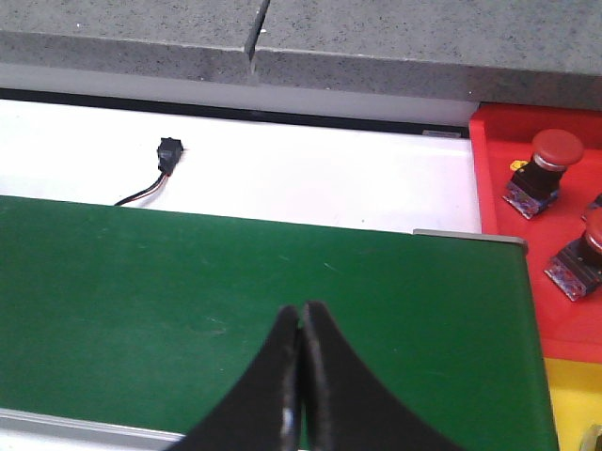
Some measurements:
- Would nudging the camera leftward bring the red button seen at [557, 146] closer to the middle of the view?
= no
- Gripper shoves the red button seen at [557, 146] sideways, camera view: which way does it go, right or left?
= right
